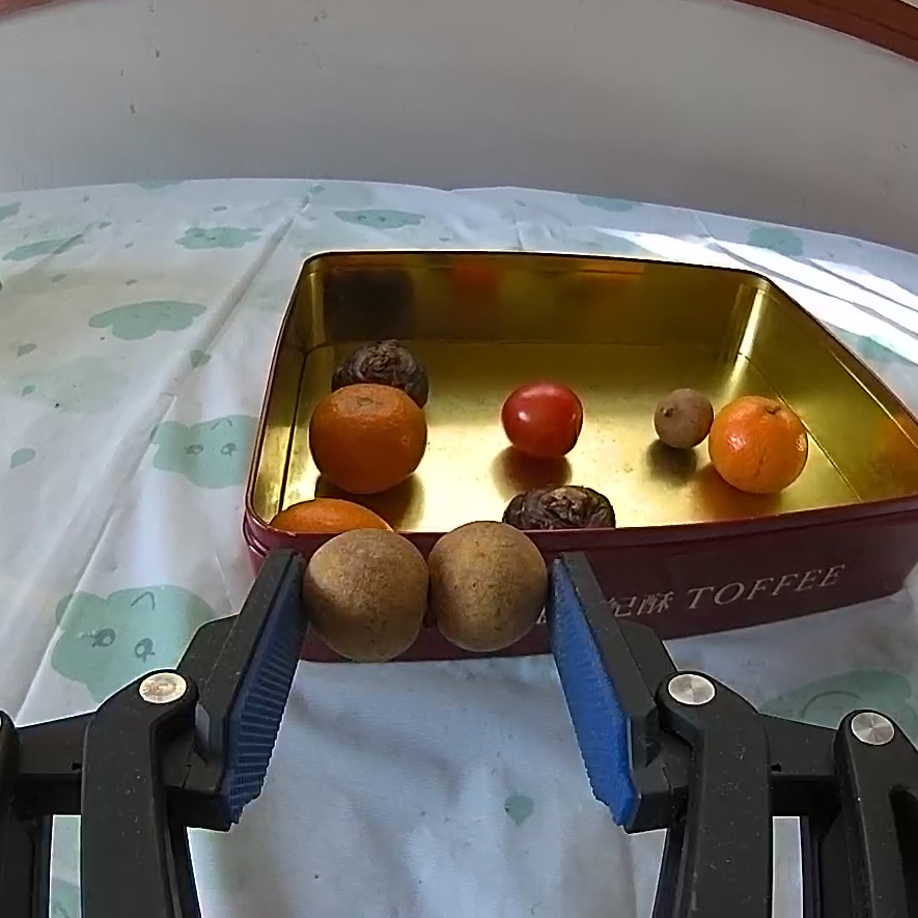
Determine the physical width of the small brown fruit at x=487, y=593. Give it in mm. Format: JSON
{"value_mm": 21}

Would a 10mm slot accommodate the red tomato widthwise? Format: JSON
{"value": false}

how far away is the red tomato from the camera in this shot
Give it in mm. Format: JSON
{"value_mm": 234}

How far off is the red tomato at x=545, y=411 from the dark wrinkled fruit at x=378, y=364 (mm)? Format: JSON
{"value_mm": 68}

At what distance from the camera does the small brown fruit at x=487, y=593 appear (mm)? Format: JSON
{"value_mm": 110}

